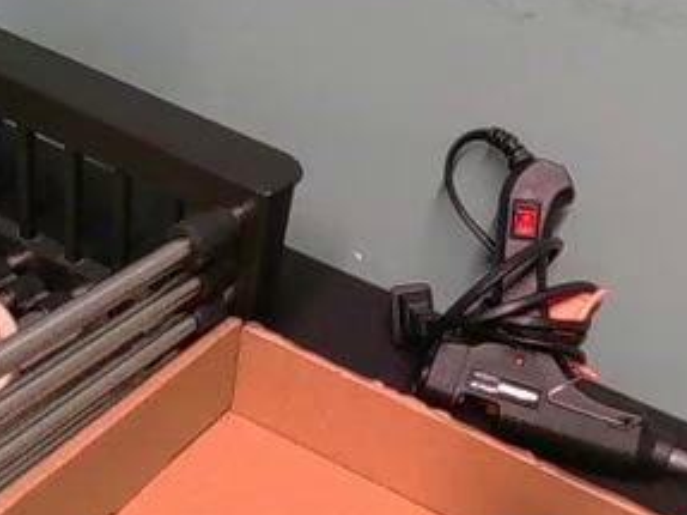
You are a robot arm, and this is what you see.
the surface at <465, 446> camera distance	0.305m
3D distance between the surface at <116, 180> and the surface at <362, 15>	0.122m
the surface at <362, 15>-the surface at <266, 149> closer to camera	The surface at <266, 149>
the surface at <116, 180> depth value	0.350m
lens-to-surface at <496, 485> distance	0.303m
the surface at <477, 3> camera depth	0.369m
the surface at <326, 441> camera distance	0.332m
